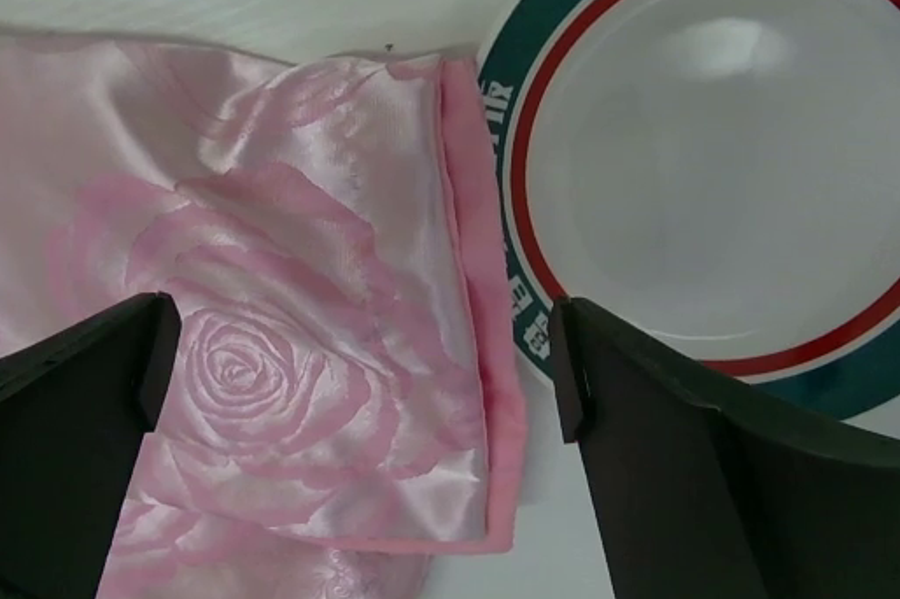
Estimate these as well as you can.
How far does the hand need to go straight ahead to be even with the plate at (708, 84), in cm? Number only.
11.3
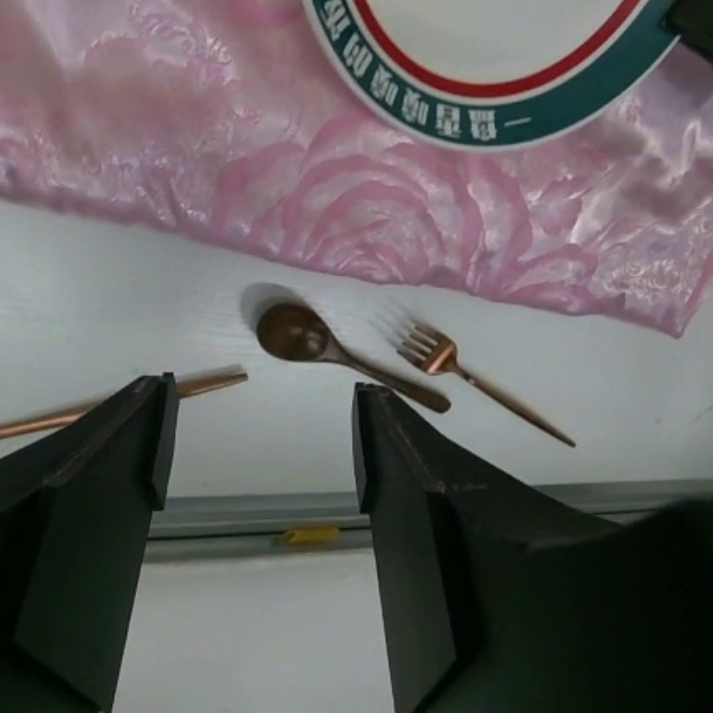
How far does the hand need to go straight ahead to be even with the fork at (424, 348), in cm? Number only.
16.2
